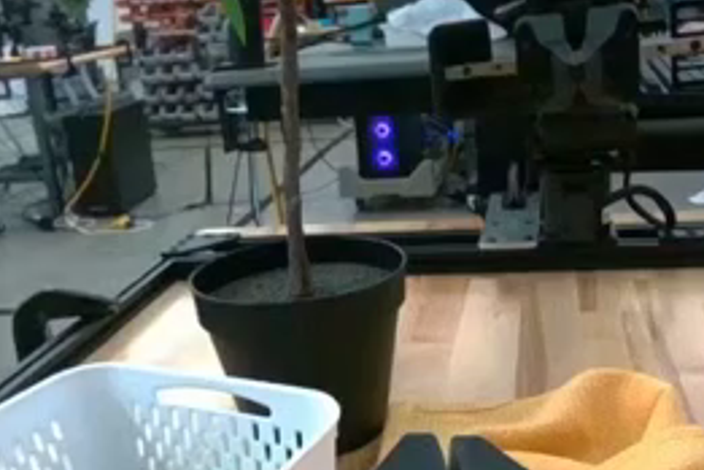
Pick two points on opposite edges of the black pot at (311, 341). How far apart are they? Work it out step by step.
Actual size ≈ 10.1 cm
Opposite edges: (214, 345), (392, 345)
Size in pixels = 392 − 214 = 178 px
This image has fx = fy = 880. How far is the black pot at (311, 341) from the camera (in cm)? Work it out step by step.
Distance from the camera = focal length × actual size ÷ size in pixels = 880 × 10.1 ÷ 178 = 49.9 cm
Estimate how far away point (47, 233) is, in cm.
413.9
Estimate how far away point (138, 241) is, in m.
3.833
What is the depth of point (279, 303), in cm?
46.8
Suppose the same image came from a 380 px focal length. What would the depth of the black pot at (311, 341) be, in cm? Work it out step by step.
Distance from the camera = focal length × actual size ÷ size in pixels = 380 × 10.1 ÷ 178 = 21.6 cm
